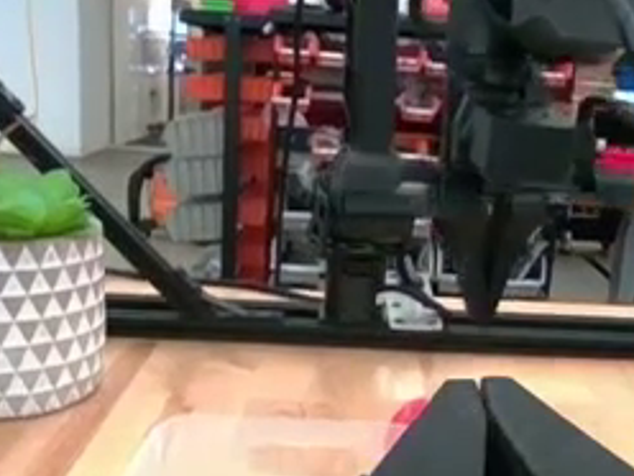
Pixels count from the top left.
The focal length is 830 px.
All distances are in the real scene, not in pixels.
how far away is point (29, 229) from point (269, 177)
2233 mm
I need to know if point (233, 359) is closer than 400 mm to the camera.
no
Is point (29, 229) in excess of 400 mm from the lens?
yes
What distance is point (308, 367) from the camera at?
728 mm
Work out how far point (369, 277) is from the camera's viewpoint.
777 mm
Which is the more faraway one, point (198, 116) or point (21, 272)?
point (198, 116)
